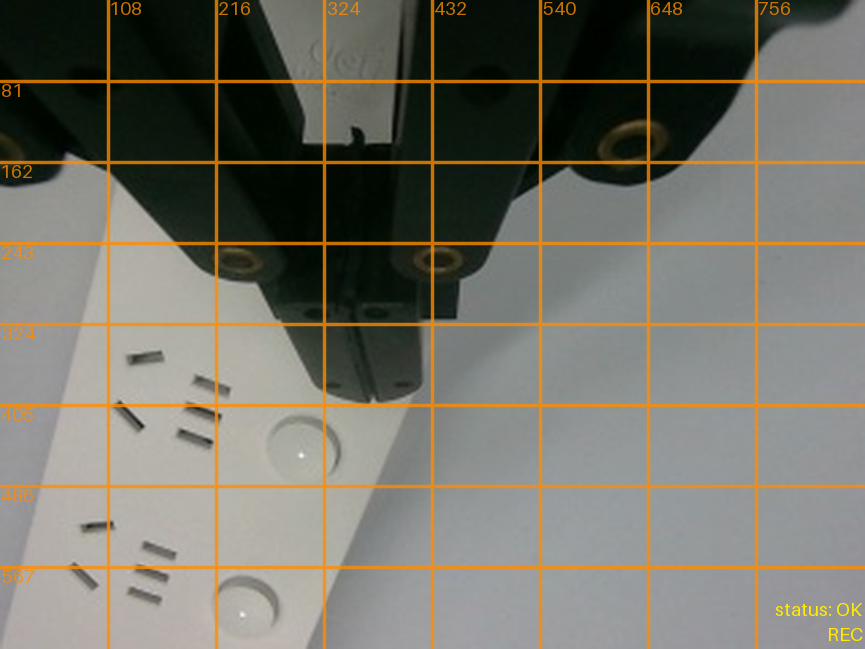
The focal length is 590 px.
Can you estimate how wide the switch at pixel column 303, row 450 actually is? 1.5 centimeters
